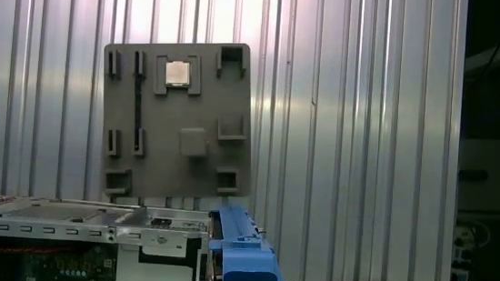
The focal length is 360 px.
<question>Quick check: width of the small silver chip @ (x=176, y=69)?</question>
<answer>0.033 meters</answer>
